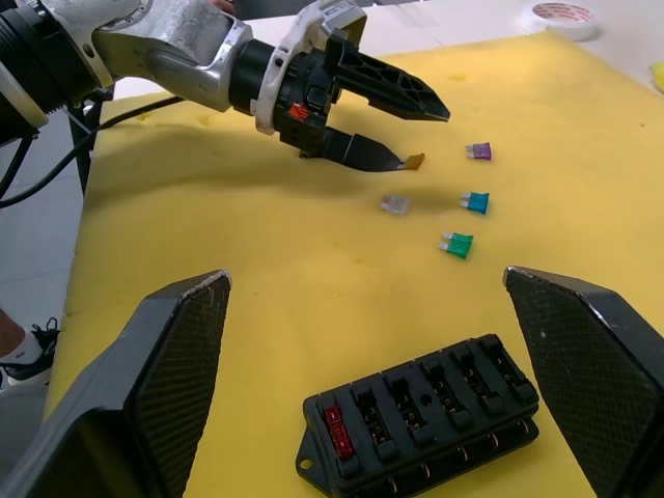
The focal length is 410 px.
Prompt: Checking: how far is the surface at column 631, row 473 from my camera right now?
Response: 2.5 inches.

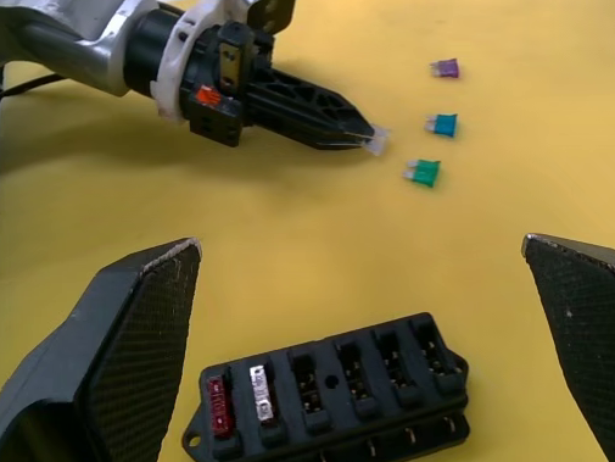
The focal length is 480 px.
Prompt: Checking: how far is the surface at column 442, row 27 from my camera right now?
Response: 14.7 inches.

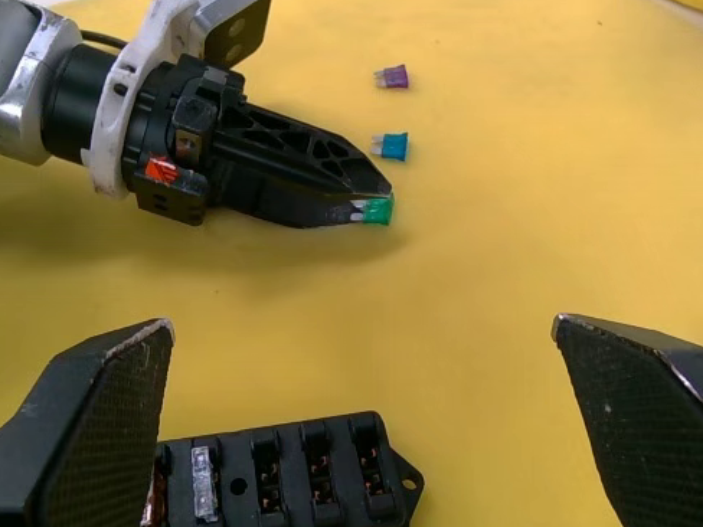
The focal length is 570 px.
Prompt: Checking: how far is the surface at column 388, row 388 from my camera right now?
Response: 8.1 inches.

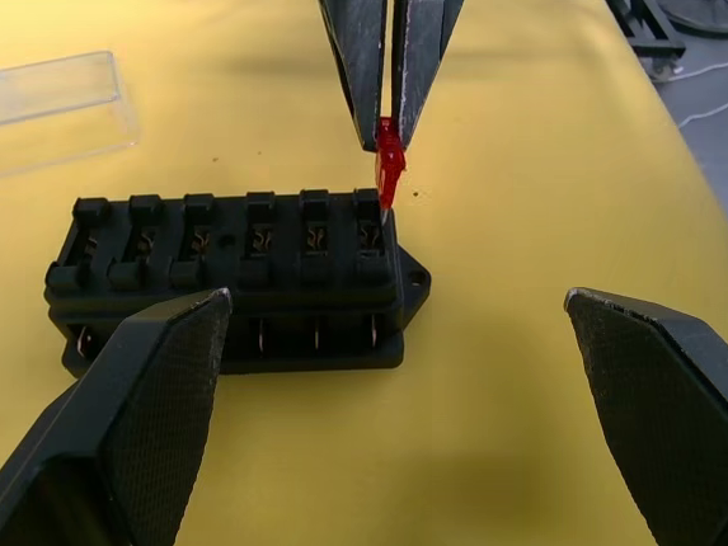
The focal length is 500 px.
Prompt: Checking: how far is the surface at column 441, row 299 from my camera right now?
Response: 5.9 inches.

